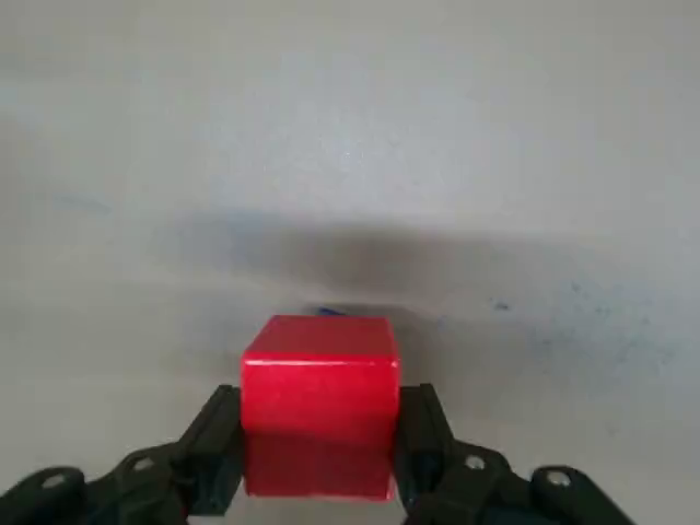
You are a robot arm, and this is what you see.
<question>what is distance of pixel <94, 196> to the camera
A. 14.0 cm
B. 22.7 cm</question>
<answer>B</answer>
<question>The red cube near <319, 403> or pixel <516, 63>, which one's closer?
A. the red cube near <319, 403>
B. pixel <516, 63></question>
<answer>A</answer>
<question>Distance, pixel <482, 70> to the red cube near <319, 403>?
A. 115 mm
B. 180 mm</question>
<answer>B</answer>
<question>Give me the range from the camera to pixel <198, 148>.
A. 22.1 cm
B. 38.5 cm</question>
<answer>A</answer>
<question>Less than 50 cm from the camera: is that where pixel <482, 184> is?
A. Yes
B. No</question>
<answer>A</answer>
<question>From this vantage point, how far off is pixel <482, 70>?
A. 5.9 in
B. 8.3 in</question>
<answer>B</answer>
